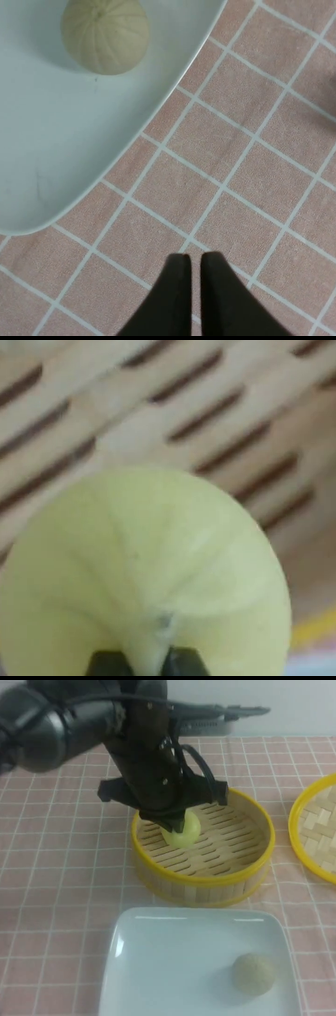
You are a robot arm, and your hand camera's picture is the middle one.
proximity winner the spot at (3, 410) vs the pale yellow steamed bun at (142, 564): The pale yellow steamed bun at (142, 564).
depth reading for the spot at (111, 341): 22.4 centimeters.
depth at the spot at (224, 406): 23.7 centimeters.
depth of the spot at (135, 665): 11.8 centimeters.
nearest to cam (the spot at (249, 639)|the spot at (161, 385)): The spot at (249, 639).
